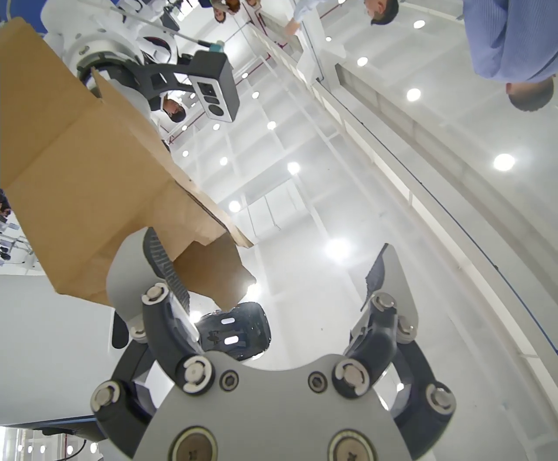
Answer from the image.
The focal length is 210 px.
Depth check: which is nearer the camera, the carton near column 86, row 173 or point column 246, row 168?
carton near column 86, row 173
Depth check: which is nearer the camera, point column 180, row 225 or point column 430, row 406?
point column 430, row 406
Depth check: which is nearer the camera, point column 354, row 301 or point column 60, row 331?
point column 60, row 331
Depth check: which is nearer the camera, point column 302, row 89 or point column 367, row 72?
point column 367, row 72
I need the actual distance from point column 60, row 331 to the carton near column 86, row 173, not the on-screen one. [m]
0.33
Between point column 354, row 301 and point column 180, row 225, how far is it in m?
4.54
